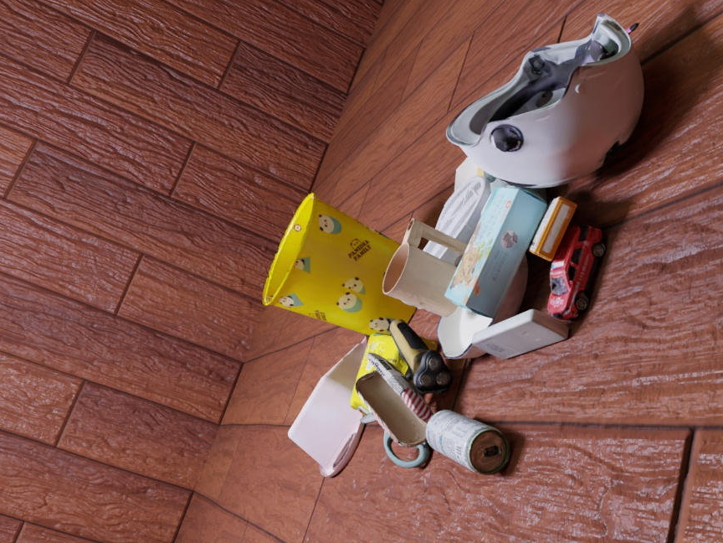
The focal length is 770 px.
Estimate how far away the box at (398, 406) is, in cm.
113.9
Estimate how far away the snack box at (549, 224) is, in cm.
98.3
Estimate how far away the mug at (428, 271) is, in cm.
116.0
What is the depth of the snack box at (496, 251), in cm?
103.2
